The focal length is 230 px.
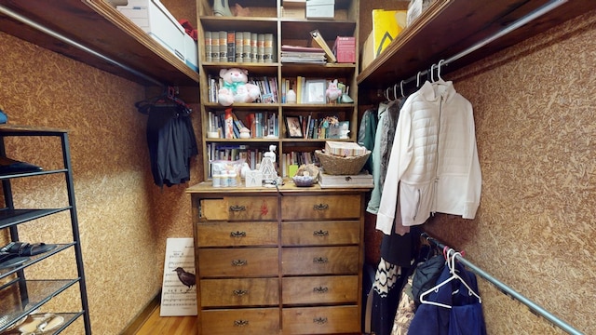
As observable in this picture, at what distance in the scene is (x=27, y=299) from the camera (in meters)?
0.85

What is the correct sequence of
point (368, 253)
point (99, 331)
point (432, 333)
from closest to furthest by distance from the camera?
1. point (432, 333)
2. point (99, 331)
3. point (368, 253)

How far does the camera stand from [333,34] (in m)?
1.81

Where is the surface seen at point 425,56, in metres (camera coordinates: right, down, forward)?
(0.64, -0.56, 1.14)

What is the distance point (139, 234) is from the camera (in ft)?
5.70

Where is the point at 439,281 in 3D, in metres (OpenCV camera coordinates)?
(0.65, 0.53, 1.05)

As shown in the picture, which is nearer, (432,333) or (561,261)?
(561,261)

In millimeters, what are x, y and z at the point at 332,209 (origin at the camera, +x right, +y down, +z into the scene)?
(228, 277, 1485)

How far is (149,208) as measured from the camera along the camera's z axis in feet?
6.15

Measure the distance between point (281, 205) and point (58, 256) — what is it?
3.69ft

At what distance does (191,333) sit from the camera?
5.45 ft

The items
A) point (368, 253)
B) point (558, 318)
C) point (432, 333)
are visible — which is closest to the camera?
point (558, 318)

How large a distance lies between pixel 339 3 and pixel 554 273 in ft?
6.62

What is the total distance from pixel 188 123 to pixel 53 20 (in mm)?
935

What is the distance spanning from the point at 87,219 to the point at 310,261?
133cm

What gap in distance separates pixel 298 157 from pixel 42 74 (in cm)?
149

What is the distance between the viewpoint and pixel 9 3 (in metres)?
0.74

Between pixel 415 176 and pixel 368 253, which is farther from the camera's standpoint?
pixel 368 253

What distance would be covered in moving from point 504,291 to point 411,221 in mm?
396

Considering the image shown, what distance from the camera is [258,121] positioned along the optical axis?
181 centimetres

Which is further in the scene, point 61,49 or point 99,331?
point 99,331

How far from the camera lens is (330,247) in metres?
1.51

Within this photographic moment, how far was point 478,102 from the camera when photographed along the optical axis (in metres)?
1.07
